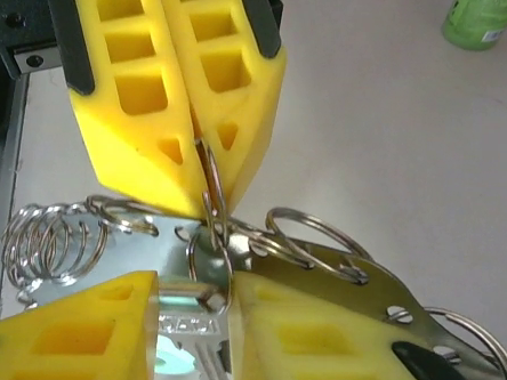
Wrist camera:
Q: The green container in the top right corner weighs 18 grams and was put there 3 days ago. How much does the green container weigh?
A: The green container weighs 18 grams.
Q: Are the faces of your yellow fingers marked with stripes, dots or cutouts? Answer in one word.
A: Cutouts
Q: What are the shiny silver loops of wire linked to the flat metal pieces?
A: Metal rings
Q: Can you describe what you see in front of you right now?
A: Yellow gripper fingers reach in from the top and bottom of the view, around a cluster of silver rings and flat metal pieces. They are above a plain, pale grey surface. Part of a green container shows in the top right corner.
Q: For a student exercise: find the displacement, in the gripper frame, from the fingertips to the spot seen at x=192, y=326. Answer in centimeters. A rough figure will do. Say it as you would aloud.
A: Left by zero centimetres; down by two centimetres; forward by one centimetre.
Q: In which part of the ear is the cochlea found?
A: The inner ear
